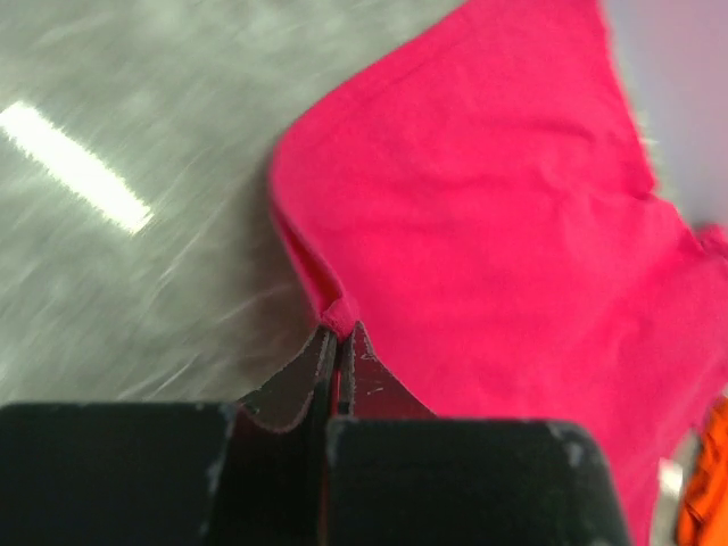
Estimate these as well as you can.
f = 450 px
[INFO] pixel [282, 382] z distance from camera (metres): 0.091
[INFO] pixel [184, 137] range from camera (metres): 0.209
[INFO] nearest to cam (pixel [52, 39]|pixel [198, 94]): pixel [52, 39]
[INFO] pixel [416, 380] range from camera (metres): 0.281
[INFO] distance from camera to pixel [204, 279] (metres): 0.219
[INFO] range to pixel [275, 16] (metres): 0.228
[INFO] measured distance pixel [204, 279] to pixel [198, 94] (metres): 0.088
